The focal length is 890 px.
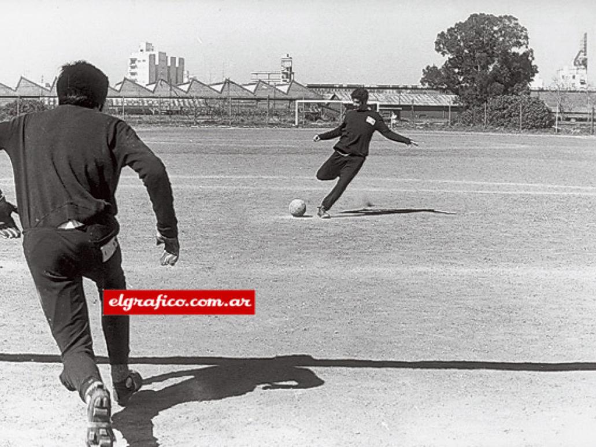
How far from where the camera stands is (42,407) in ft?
15.6

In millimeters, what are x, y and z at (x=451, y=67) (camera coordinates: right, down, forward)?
(7896, -8015, 45842)

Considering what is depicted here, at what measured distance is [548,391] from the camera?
513 centimetres

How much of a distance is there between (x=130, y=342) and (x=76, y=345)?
2.13m

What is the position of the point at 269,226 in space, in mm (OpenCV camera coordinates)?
(-389, 47, 12033)

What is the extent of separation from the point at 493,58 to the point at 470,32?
374cm

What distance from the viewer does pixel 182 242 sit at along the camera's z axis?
10.8 metres

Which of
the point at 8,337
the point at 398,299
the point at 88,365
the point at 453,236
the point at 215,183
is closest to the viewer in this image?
the point at 88,365

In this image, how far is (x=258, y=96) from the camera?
206ft

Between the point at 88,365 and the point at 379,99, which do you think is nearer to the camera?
the point at 88,365

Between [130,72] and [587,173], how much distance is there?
1227 cm

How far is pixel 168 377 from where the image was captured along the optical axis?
5.38 m

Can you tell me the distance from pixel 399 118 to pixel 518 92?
8.41m

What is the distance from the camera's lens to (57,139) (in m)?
4.06

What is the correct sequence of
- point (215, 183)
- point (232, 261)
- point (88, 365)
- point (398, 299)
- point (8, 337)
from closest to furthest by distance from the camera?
point (88, 365), point (8, 337), point (398, 299), point (232, 261), point (215, 183)

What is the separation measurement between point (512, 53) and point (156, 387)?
44.4 metres

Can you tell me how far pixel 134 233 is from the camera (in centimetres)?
1143

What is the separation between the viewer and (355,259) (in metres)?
9.71

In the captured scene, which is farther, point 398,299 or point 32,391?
point 398,299

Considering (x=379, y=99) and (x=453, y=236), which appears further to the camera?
(x=379, y=99)

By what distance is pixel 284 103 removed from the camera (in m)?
64.5

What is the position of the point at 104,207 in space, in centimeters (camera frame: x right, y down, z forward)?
(-89, -7, 414)

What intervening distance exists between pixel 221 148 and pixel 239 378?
24593 mm
